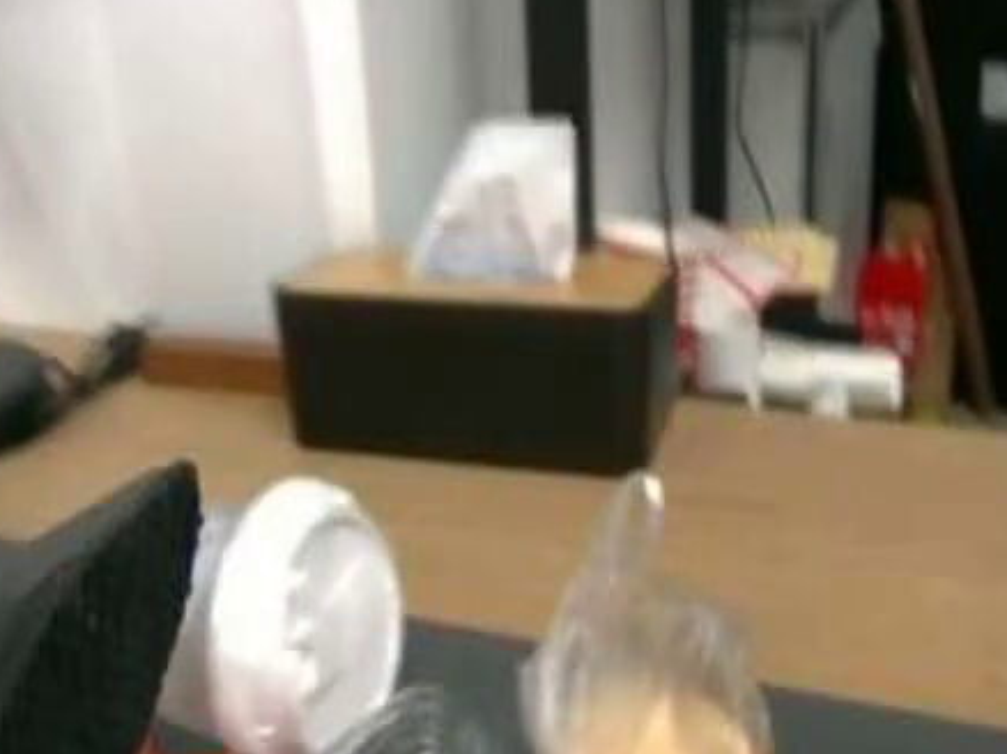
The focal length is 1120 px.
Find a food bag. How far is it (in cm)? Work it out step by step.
Location: (642, 697)
Edges: (530, 730), (758, 690)
Span in the image = √((758 - 530)² + (730 - 690)²) = 231 px
Physical span ≈ 8.3 cm
Depth = focal length × physical span / span in the image = 1120 × 8.3 / 231 = 40.2 cm
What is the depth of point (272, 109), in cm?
71.6
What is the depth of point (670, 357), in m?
0.70
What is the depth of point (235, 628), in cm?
40.8
